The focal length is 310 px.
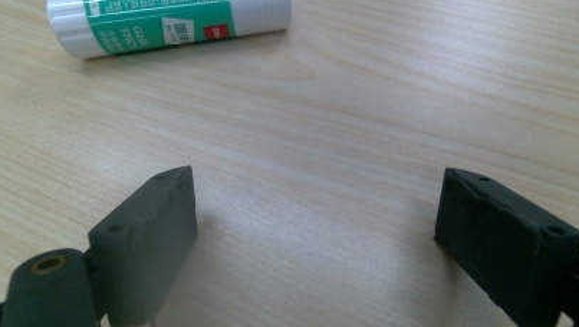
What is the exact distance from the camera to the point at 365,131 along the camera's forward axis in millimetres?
122

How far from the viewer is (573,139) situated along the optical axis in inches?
4.74

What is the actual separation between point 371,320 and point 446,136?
7.4 cm

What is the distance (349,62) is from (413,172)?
5.9cm

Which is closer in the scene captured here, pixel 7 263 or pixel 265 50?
pixel 7 263

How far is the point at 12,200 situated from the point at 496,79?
19.5 cm

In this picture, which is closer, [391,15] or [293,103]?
[293,103]

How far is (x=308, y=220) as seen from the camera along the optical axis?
105 millimetres

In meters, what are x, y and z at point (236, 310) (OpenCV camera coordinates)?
(-0.016, 0.043, 0.091)

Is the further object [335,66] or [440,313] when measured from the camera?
[335,66]

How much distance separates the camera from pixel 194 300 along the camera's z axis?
0.093 meters

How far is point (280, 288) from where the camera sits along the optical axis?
0.309 ft

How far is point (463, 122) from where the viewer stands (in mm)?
124

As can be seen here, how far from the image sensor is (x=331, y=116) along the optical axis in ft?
0.412

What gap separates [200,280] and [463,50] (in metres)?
0.148

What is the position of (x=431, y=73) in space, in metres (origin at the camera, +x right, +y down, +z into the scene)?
(0.062, -0.039, 0.137)

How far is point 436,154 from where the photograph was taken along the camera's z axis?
11.7 cm
